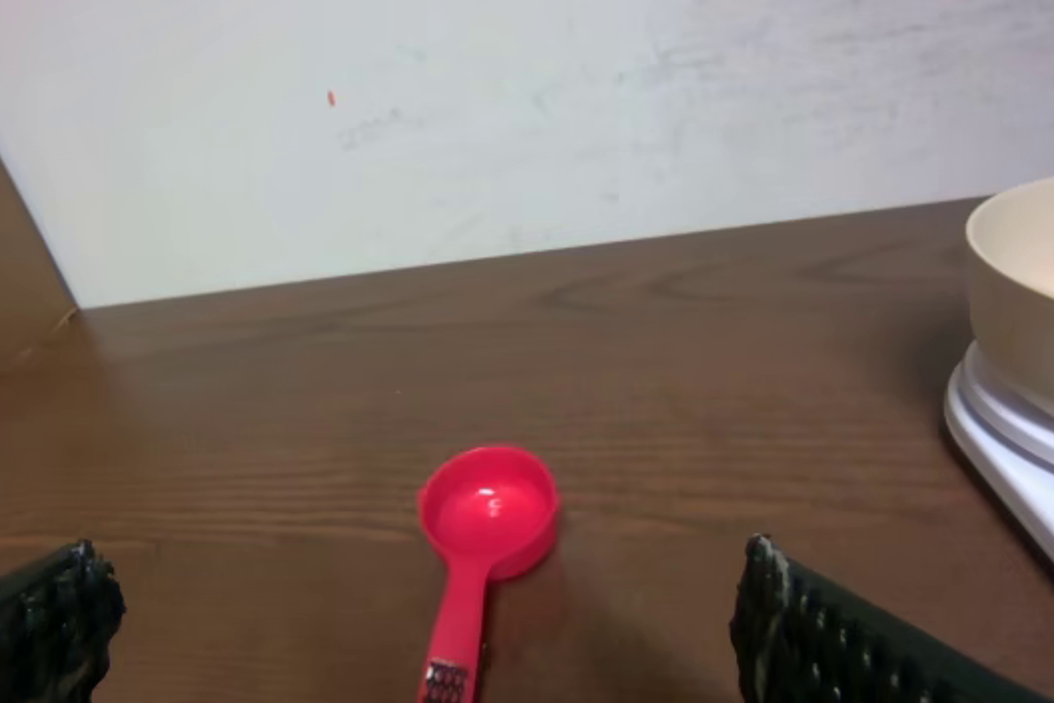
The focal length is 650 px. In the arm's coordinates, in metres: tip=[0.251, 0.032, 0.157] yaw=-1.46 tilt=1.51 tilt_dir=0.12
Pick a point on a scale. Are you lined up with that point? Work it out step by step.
Scale: at (1011, 438)
Going straight down, the gripper lands: below the image
Gap right in the image ≈ 0.222 m
Gap up in the image ≈ 0.153 m
Image right, in the arm's axes = (cos(yaw), sin(yaw)) = (cos(-1.46), sin(-1.46)) = (0.111, -0.994)
Image up, in the arm's axes = (-sin(yaw), cos(yaw)) = (0.994, 0.111)
Move = gap right × image right + gap up × image up = 0.222 × (0.111, -0.994) + 0.153 × (0.994, 0.111) = (0.177, -0.204) m
Goal = tip + move = (0.251, 0.032) + (0.177, -0.204) = (0.428, -0.172) m
Length of the move = √(0.177² + (-0.204)²) = 0.270 m
Lined up (within 0.02 m)? 0.270 ≥ 0.02, so no
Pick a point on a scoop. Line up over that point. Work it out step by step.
Scoop: at (488, 498)
Going straight down, the gripper lands: below the image
Gap right in the image ≈ -0.002 m
Gap up in the image ≈ 0.185 m
Image right, in the arm's axes = (cos(yaw), sin(yaw)) = (cos(-1.46), sin(-1.46)) = (0.111, -0.994)
Image up, in the arm's axes = (-sin(yaw), cos(yaw)) = (0.994, 0.111)
Move = gap right × image right + gap up × image up = -0.002 × (0.111, -0.994) + 0.185 × (0.994, 0.111) = (0.184, 0.023) m
Goal = tip + move = (0.251, 0.032) + (0.184, 0.023) = (0.435, 0.055) m
Length of the move = √(0.184² + 0.023²) = 0.185 m
Lined up to begin with (within 0.02 m)? 0.185 ≥ 0.02, so no
